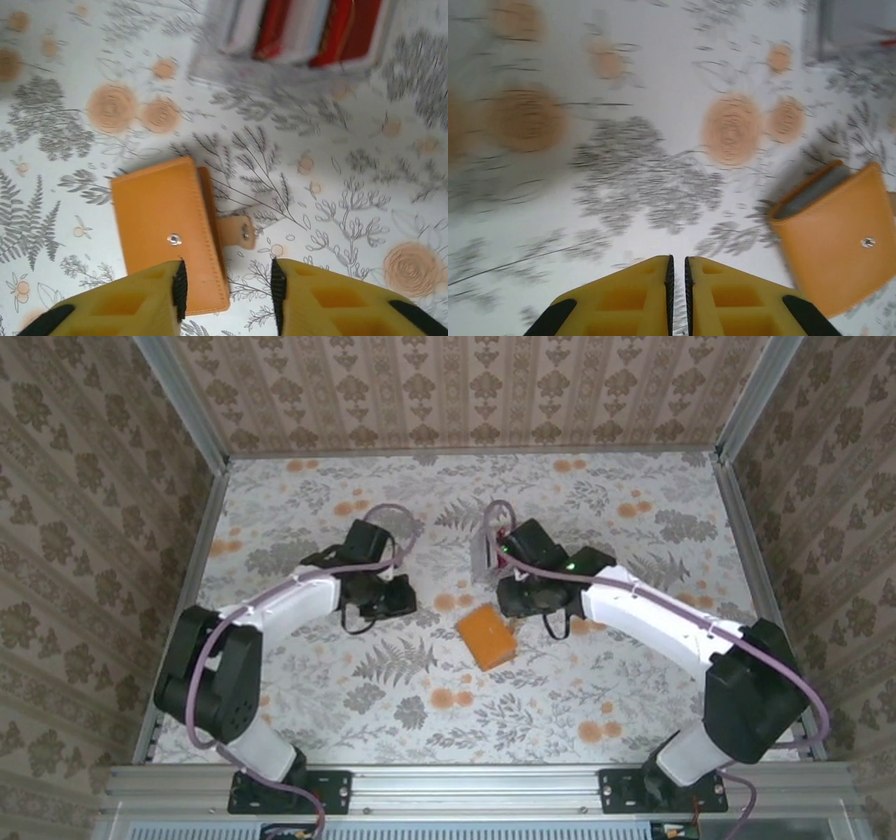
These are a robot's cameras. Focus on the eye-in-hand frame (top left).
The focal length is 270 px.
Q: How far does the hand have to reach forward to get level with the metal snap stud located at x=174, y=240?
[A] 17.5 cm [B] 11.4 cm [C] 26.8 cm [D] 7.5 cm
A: [D]
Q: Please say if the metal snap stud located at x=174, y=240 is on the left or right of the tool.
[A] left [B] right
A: [A]
